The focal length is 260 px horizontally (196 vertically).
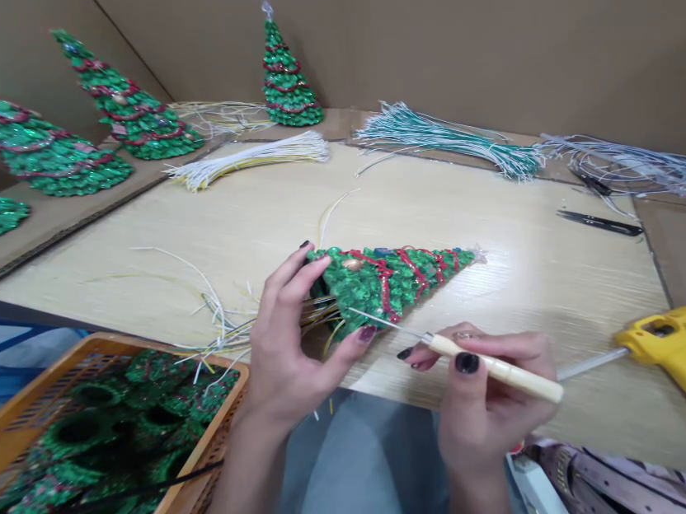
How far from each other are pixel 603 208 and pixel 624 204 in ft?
0.13

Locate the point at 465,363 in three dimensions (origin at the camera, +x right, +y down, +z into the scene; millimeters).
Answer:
(60, 69, 119)

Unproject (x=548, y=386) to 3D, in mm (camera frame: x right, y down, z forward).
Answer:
(96, 82, 106)

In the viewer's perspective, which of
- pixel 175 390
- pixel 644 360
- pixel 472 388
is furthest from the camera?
pixel 175 390

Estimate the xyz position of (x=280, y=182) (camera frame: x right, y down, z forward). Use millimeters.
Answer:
(-86, -147, 407)

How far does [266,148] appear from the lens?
0.43 m

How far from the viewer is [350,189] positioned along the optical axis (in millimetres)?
378

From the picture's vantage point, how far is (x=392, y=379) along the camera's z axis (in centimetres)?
22.0

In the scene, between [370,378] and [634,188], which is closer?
[370,378]

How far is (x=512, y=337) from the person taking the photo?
121 millimetres

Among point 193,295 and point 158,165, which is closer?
point 193,295

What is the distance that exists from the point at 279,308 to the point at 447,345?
103 millimetres

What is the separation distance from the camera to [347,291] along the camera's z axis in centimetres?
17.2

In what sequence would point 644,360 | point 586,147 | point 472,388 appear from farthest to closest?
point 586,147 > point 644,360 > point 472,388

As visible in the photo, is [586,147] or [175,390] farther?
[175,390]

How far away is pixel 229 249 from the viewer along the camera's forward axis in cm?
33.4

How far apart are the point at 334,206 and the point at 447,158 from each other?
22.5cm

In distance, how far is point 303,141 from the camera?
43.4cm

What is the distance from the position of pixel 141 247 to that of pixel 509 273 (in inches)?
16.42

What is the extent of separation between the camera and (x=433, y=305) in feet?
0.81

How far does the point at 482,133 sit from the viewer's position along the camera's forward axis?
434mm

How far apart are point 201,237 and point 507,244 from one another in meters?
0.37

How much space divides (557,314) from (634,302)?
9.2 cm
